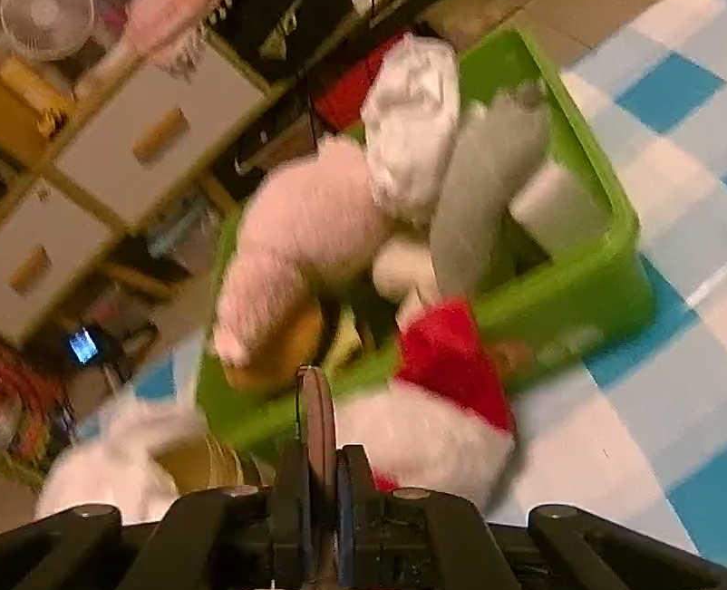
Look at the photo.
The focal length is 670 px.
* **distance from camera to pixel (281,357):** 34 centimetres.
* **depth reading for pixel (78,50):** 119 centimetres.
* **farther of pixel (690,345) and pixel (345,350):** Pixel (345,350).
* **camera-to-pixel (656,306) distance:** 29 centimetres.
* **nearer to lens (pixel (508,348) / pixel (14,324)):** Pixel (508,348).
